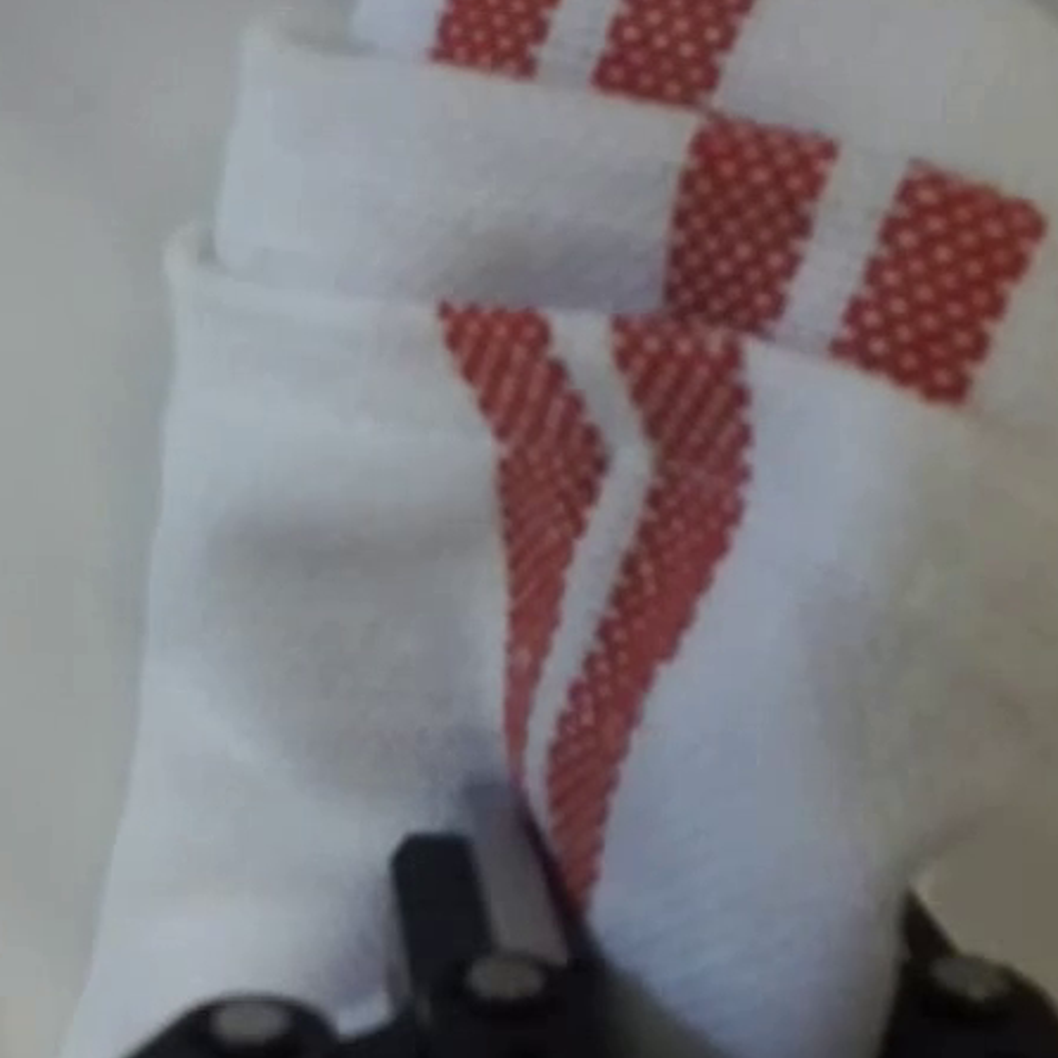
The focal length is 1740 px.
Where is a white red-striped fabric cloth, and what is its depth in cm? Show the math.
Location: (729, 288)
Edge pixels: (169, 403), (1051, 733)
Span in the image = √((1051 - 169)² + (733 - 403)²) = 942 px
Actual span ≈ 8.2 cm
Depth = focal length × actual span / span in the image = 1740 × 8.2 / 942 = 15.1 cm
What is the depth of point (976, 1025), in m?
0.126
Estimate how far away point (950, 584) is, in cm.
12.9
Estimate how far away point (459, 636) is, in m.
0.157
